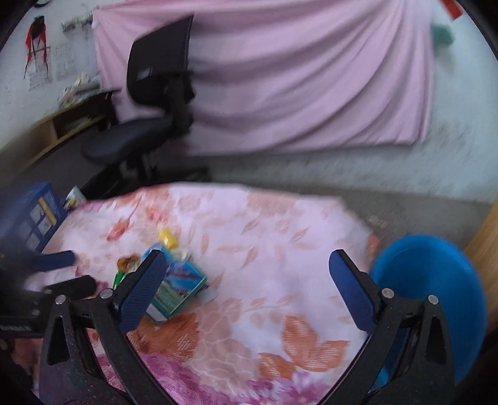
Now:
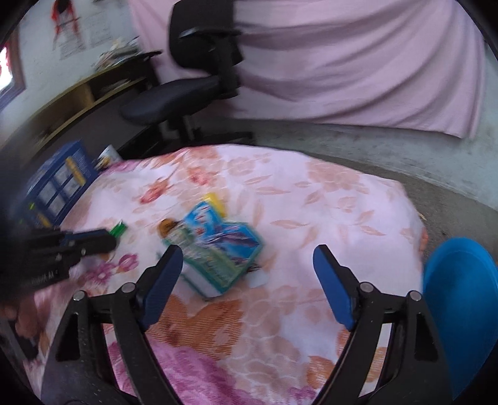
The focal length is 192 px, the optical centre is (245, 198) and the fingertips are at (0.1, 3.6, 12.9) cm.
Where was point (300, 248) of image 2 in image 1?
[242, 268]
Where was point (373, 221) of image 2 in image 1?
[307, 237]
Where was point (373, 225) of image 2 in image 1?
[308, 240]
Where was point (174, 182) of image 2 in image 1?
[134, 221]
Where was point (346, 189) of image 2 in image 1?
[282, 214]
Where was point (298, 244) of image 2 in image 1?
[240, 265]
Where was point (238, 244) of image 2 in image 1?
[181, 278]
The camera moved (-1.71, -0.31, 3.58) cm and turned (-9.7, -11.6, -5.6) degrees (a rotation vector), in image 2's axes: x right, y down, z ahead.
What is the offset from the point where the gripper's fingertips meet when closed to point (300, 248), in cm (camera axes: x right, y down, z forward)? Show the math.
Same point in image 1: (242, 268)
Lens distortion: too large to triangulate
Depth ≈ 15.2 cm
Right of the camera ≈ 4.6 cm
Down from the camera ≈ 4.2 cm
Offset = (right, down, depth) - fingertips = (4.6, 4.2, 15.2) - (0.1, 3.6, 12.9) = (4.5, 0.6, 2.3) cm
If I closed now, would that point be between the fingertips? no
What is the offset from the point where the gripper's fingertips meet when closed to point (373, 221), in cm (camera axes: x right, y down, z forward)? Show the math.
Same point in image 1: (307, 237)
Lens distortion: too large to triangulate
Depth ≈ 15.4 cm
Right of the camera ≈ 12.3 cm
Down from the camera ≈ 2.2 cm
Offset = (right, down, depth) - fingertips = (12.3, 2.2, 15.4) - (0.1, 3.6, 12.9) = (12.2, -1.4, 2.5) cm
If I closed now, would that point be between the fingertips? no
